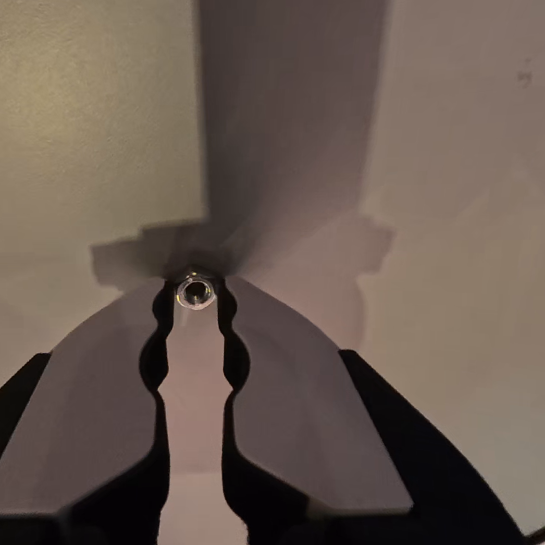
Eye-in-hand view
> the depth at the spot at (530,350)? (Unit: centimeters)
That's 19.7 centimeters.
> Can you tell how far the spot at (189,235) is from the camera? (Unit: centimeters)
The depth is 13.6 centimeters.
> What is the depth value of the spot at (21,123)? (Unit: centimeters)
About 10.9 centimeters from the camera.
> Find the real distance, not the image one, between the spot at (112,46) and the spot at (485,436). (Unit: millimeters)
I'd say 229 millimeters.
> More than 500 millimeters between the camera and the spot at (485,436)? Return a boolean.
false
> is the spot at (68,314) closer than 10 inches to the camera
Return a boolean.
true
